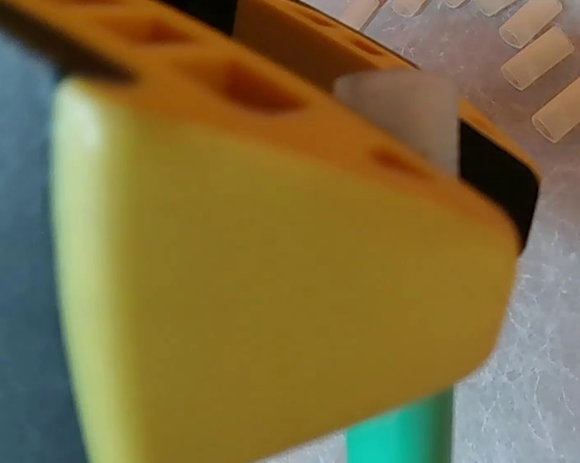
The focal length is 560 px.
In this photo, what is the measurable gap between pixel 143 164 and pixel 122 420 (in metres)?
0.020

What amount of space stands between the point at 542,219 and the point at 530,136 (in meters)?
0.045

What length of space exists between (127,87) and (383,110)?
34 mm

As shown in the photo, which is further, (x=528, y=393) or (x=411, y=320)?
(x=528, y=393)

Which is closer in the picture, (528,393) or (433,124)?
(433,124)

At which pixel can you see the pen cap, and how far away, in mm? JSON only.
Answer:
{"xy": [395, 113], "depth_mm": 62}

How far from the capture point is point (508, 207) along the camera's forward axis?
0.079 m

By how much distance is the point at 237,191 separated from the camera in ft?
0.127

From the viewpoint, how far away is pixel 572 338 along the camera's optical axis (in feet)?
0.598

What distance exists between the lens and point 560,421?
17.1 centimetres

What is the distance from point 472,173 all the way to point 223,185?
5.1cm

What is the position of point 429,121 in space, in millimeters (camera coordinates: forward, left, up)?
(62, -16, 13)

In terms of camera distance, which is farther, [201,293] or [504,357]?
[504,357]

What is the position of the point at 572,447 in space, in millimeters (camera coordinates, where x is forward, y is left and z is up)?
(164, -97, -73)

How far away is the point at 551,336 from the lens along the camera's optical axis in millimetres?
188

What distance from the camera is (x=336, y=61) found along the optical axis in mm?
92

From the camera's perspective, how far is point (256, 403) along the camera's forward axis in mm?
45

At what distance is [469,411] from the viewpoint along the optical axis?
0.637 feet
